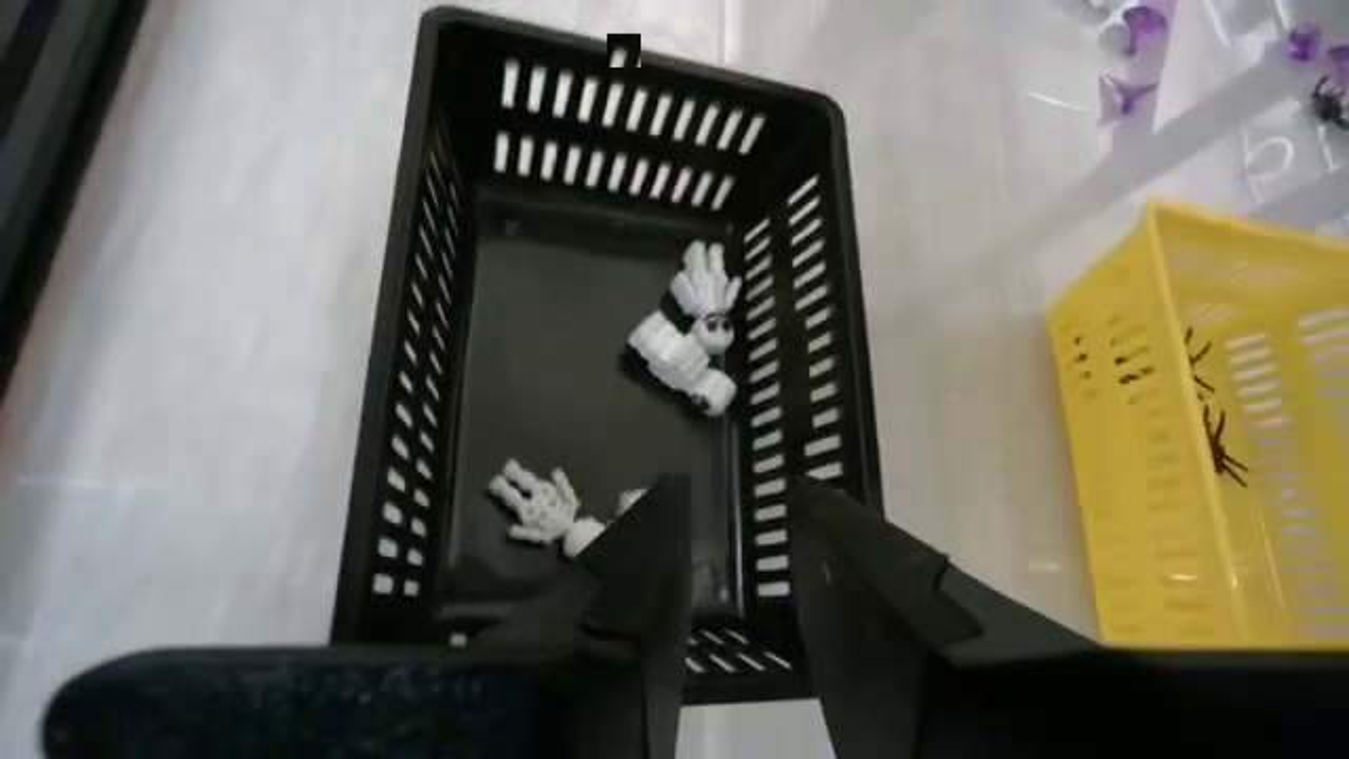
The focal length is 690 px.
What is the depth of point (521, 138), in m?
0.195
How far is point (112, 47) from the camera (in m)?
0.188
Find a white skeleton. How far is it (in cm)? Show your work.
Location: (705, 292)
Endpoints: (684, 309), (741, 281)
Apparent size = √((741 - 684)² + (309 - 281)²) = 64 px
Actual size ≈ 2.0 cm
Depth = focal length · actual size / apparent size = 690 · 2.0 / 64 = 21.6 cm
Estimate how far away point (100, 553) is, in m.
0.156
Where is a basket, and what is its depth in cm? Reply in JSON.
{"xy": [1215, 515], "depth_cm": 18.6}
